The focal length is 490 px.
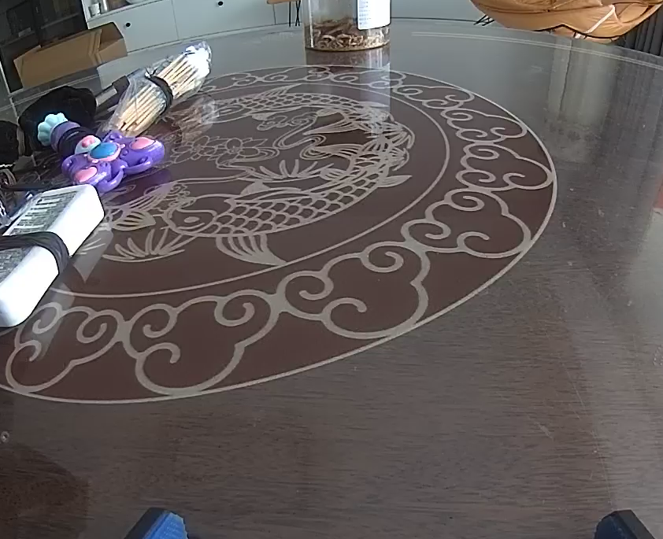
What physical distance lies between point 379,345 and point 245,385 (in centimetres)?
4.3

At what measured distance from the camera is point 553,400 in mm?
127

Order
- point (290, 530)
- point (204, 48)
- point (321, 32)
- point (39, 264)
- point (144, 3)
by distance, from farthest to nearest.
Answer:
point (144, 3) → point (321, 32) → point (204, 48) → point (39, 264) → point (290, 530)

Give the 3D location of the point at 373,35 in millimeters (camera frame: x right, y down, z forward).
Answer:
(33, -223, 420)

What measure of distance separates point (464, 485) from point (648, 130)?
30.4cm

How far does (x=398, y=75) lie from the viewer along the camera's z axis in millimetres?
356

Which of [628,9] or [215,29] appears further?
[215,29]

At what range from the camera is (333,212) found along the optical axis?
208 mm

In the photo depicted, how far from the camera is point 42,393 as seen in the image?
0.15m

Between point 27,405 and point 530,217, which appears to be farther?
point 530,217

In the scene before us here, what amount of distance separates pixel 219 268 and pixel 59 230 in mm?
86

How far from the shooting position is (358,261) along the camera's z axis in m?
0.18

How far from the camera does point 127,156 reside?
249 millimetres

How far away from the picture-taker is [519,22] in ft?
5.22

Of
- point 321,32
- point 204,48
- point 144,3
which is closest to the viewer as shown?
point 204,48

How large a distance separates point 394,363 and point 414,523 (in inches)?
2.00

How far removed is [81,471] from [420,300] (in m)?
0.12

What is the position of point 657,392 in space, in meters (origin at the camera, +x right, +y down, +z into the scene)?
(0.102, 0.034, 0.124)

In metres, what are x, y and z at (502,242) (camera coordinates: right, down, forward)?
(0.067, -0.012, 0.185)

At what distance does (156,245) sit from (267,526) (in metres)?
0.14

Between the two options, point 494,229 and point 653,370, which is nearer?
point 653,370

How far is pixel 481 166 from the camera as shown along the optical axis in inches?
9.24

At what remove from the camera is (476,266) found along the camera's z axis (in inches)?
6.86
